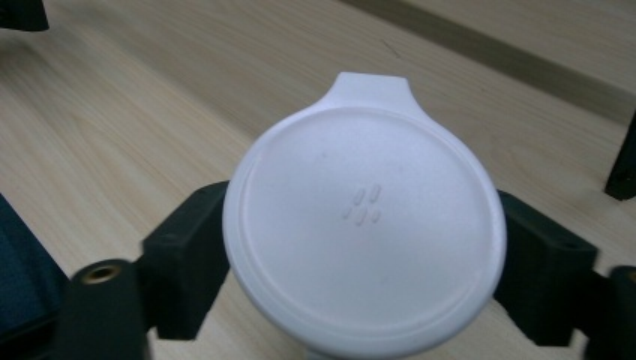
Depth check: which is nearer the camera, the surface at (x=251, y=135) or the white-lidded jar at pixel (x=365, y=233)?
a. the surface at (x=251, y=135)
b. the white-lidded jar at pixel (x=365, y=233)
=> b
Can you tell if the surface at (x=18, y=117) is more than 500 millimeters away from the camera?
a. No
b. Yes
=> a
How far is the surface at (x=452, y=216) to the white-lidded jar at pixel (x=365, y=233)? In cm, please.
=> 2.1 centimeters
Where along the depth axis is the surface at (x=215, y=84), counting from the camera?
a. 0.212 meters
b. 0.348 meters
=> b
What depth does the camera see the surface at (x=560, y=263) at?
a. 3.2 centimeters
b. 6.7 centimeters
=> b
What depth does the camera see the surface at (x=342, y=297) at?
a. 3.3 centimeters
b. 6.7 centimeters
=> b
